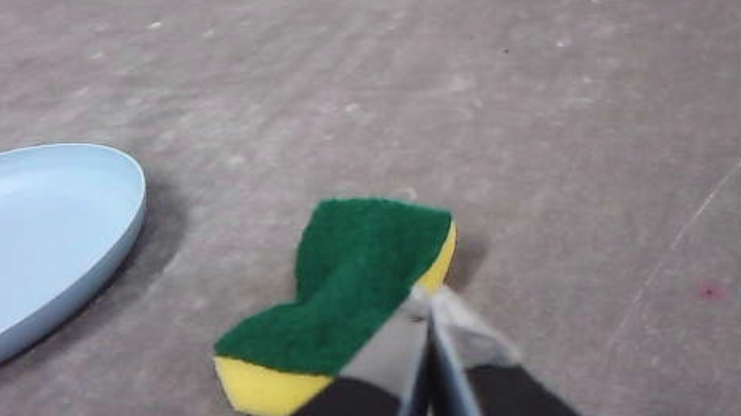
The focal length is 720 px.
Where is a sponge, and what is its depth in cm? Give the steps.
Location: (367, 246)
Edges: (221, 384), (423, 206)
Span in the image = sqrt((423 - 221)**2 + (384 - 206)**2) = 269 px
Real span ~ 11.1 cm
Distance from the camera = focal length * real span / span in the image = 720 * 11.1 / 269 = 29.7 cm
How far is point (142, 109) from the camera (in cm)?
54.6
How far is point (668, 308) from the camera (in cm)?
29.3
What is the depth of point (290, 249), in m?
0.369
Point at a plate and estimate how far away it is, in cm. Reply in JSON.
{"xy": [24, 230], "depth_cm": 41.5}
